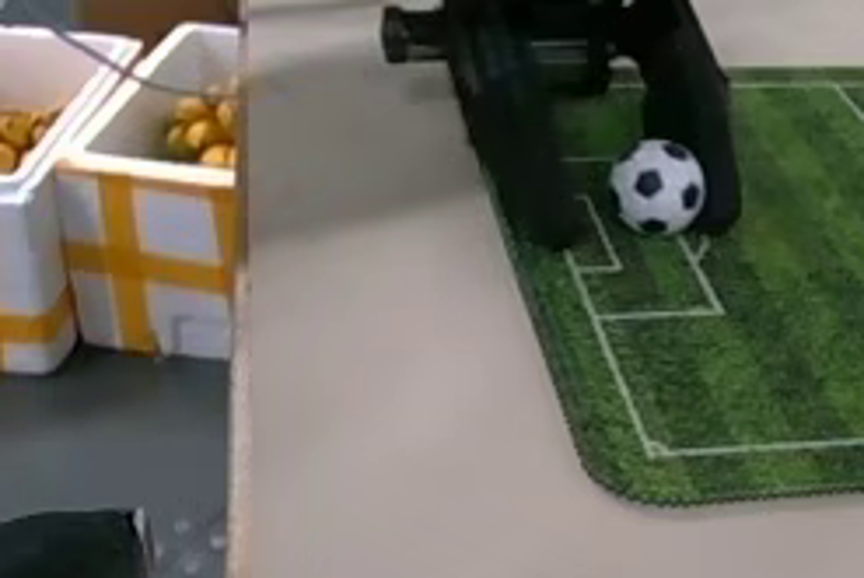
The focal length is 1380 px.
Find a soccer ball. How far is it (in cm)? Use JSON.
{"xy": [652, 180], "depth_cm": 32.7}
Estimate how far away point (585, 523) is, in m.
0.250
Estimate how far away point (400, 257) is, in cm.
32.1
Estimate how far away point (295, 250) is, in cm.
32.0
